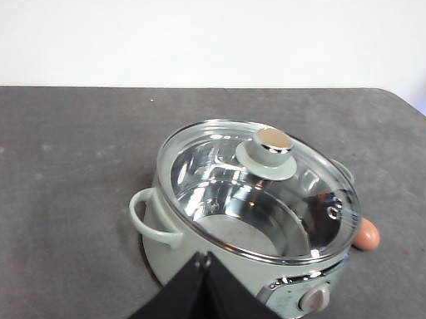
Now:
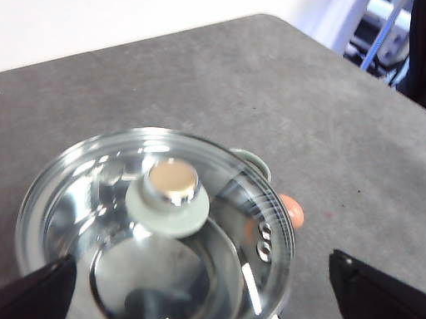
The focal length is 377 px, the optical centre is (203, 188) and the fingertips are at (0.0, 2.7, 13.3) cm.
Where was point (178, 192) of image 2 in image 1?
[275, 147]
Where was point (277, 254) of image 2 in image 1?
[344, 223]
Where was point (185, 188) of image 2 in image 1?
[281, 147]
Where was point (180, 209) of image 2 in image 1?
[273, 161]
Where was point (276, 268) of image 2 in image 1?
[341, 235]
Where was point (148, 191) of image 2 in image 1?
[254, 142]
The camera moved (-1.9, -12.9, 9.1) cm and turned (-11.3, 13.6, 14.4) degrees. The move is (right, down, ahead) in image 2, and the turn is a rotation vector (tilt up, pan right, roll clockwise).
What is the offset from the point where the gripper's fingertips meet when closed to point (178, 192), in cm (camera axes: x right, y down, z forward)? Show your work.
Match in image 1: (275, 147)
Lens distortion: small
With the camera's turn undone = (275, 147) rotated by (11.3, -13.6, -14.4) degrees = (164, 65)
Shift in y = 65 − 192 = -127 px
Pixels from centre = 65 − 188 = -123 px
Depth = (focal length × move down − pixels from centre × move ahead) / shift = (377 × (-12.9) − (-123) × 9.1) / (-127) = (-4863.3 − (-1119.3)) / (-127) = -3744 / (-127) = 29.5 cm
Right of the camera = (x − centre x) × depth / focal length = (178 − 203) × 29.5 / 377 = -2.0 cm
Down from the camera = (y − centre y) × depth / focal length = (192 − 188) × 29.5 / 377 = 0.3 cm
From the fingertips = (right, down, depth) − fingertips = (-2.0, 0.3, 29.5) − (0.0, 2.7, 13.3) = (-2.0, -2.4, 16.2) cm
Would closing now pinch that exact spot? no
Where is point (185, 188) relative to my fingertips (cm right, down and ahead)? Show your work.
Match in image 1: (281, 147)
Lens distortion: small
With the camera's turn undone = (281, 147) rotated by (11.3, -13.6, -14.4) degrees = (170, 63)
Shift in y = 63 − 188 = -125 px
Pixels from centre = 63 − 188 = -125 px
Depth = (focal length × move down − pixels from centre × move ahead) / shift = (377 × (-12.9) − (-125) × 9.1) / (-125) = (-4863.3 − (-1137.5)) / (-125) = -3725.8 / (-125) = 29.8 cm
Right of the camera = (x − centre x) × depth / focal length = (185 − 203) × 29.8 / 377 = -1.4 cm
Down from the camera = (y − centre y) × depth / focal length = (188 − 188) × 29.8 / 377 = 0.0 cm
From the fingertips = (right, down, depth) − fingertips = (-1.4, 0.0, 29.8) − (0.0, 2.7, 13.3) = (-1.4, -2.7, 16.5) cm
Would closing now pinch that exact spot? no
